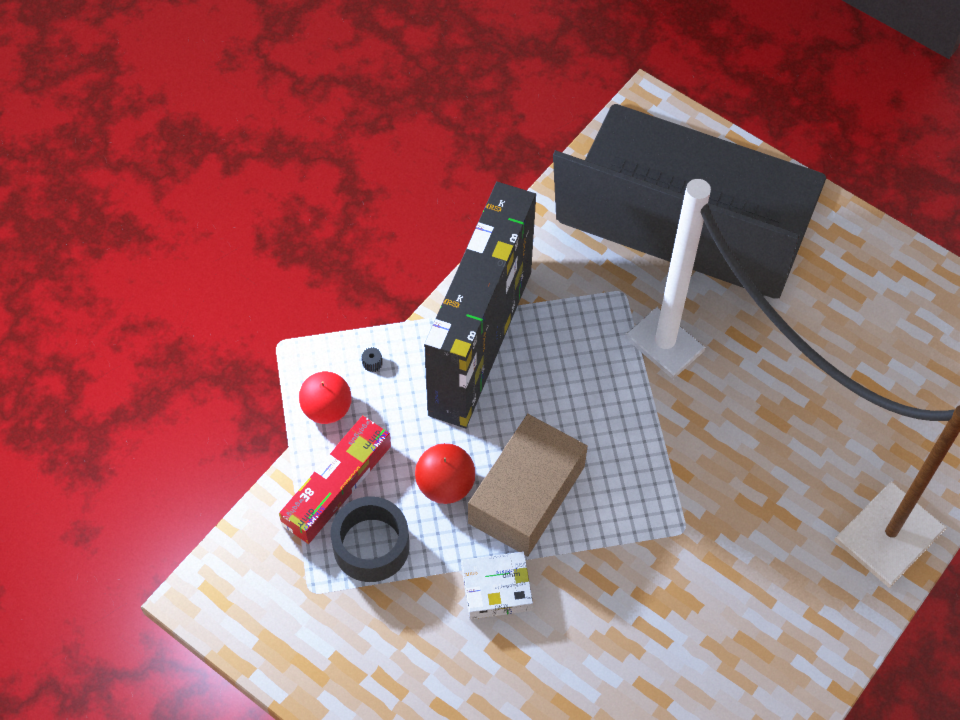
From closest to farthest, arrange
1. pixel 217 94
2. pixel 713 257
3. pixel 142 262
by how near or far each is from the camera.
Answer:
1. pixel 713 257
2. pixel 142 262
3. pixel 217 94

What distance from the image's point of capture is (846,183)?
3.140 meters

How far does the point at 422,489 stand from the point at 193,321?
1024 millimetres

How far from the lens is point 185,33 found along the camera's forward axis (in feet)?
10.872

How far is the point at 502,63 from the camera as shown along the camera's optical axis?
328.1 cm

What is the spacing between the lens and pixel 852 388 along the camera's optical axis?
1.934 meters

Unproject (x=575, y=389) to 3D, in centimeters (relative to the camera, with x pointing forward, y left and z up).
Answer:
(221.7, -13.3, -4.1)

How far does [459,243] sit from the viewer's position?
10.055 ft

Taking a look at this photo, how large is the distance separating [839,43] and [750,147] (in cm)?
101.0

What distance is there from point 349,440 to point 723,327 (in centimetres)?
56.1

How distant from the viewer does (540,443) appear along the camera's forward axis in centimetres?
210.0

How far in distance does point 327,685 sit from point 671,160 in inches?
37.03

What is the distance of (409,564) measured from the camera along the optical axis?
208.8cm

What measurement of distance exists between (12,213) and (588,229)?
1.313m

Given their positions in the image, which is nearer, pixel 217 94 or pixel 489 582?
pixel 489 582

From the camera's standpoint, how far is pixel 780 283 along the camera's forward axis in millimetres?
2232

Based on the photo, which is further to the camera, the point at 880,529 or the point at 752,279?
the point at 752,279

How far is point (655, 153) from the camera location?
2.401m

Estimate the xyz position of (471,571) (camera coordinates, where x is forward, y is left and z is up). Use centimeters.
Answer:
(205.4, 1.1, -27.3)

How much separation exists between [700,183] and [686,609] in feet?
1.816

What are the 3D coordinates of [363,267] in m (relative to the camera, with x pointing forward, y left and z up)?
(3.037, 0.222, 0.176)

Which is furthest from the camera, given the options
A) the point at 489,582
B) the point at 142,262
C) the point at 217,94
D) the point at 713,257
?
the point at 217,94

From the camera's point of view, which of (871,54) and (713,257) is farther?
(871,54)
